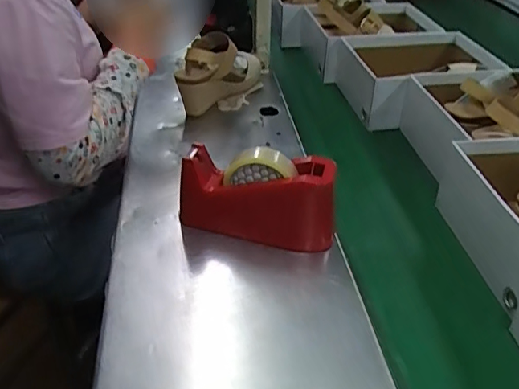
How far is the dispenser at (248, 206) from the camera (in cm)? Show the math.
Endpoints: (179, 191), (334, 207)
True size ≈ 20.5 cm
Size in the image = √((334 − 179)² + (207 − 191)²) = 156 px
Focal length ≈ 510 px
Depth = focal length × true size ÷ size in the image = 510 × 20.5 ÷ 156 = 67.0 cm
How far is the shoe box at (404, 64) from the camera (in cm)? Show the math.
Endpoints: (335, 77), (509, 68)
True size ≈ 35.7 cm
Size in the image = √((509 − 335)² + (77 − 68)²) = 174 px
Depth = focal length × true size ÷ size in the image = 510 × 35.7 ÷ 174 = 104.6 cm
